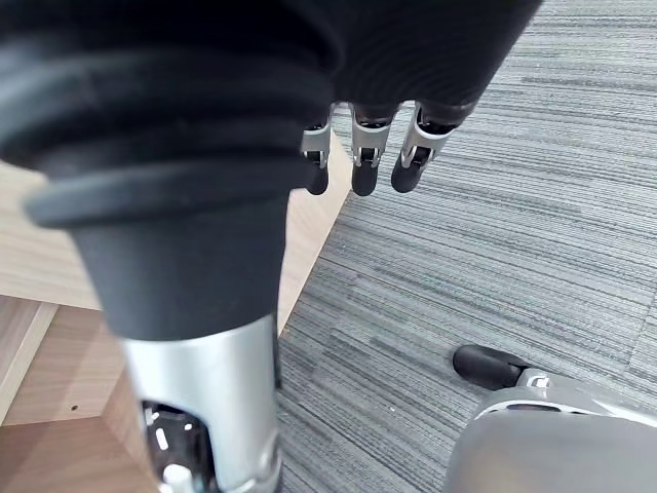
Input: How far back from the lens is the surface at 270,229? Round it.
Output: Its depth is about 6 centimeters.
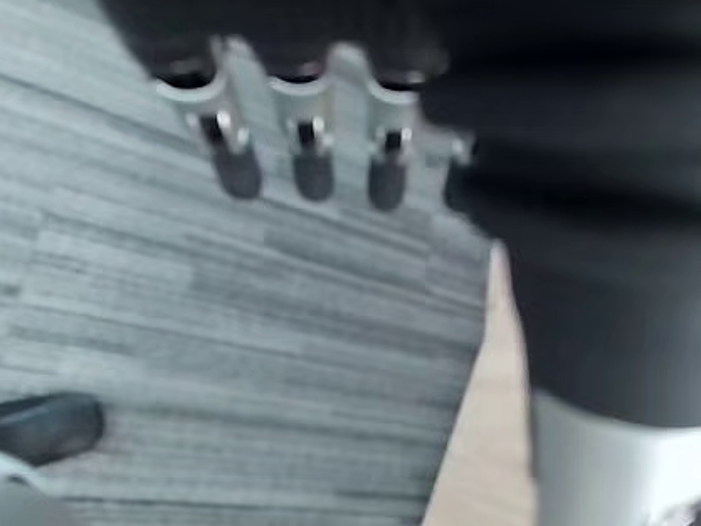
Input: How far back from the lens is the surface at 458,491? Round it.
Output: Its depth is about 68 centimeters.
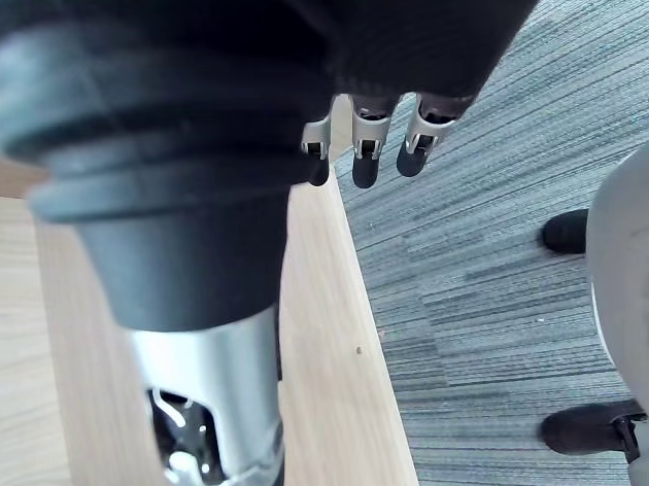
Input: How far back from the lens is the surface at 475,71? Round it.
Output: Its depth is about 7 centimeters.
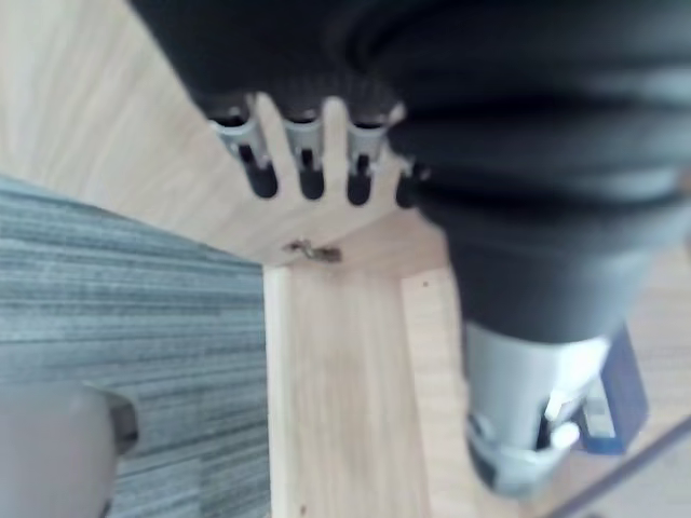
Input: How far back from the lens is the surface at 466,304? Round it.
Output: Its depth is about 7 centimeters.
